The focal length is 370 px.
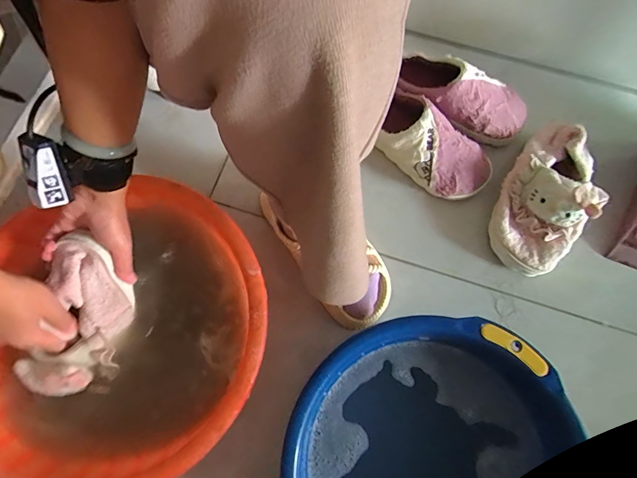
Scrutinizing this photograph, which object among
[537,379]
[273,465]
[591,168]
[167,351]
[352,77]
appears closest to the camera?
[352,77]

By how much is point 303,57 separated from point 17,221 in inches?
19.22

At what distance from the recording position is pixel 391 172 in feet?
2.072

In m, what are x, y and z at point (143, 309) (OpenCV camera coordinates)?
(-0.234, 0.094, 0.493)

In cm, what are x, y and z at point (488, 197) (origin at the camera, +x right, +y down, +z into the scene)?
(27.4, -6.7, 59.7)

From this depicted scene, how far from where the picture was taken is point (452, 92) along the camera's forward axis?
59.1 cm

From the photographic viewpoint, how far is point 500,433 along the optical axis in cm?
44.5

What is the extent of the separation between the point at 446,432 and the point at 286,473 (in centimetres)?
20.4

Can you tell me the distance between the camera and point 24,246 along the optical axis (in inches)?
18.77

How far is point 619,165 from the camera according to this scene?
766 millimetres

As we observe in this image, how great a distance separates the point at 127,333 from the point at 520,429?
50.3 centimetres

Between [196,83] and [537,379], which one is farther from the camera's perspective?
[537,379]

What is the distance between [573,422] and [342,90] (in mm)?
452

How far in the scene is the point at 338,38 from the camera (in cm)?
17.2

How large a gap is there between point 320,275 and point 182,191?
0.256m

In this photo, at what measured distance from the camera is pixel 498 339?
43.7cm

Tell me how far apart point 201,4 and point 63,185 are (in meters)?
0.296

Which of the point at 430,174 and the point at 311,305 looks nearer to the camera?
the point at 430,174

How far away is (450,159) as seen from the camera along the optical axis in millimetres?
564

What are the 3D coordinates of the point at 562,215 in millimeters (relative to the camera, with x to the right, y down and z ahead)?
(348, -34, 527)

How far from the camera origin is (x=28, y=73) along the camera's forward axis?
2.185ft

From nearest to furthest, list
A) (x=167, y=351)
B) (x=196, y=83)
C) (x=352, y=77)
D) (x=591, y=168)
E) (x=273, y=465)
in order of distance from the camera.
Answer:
1. (x=352, y=77)
2. (x=196, y=83)
3. (x=167, y=351)
4. (x=591, y=168)
5. (x=273, y=465)
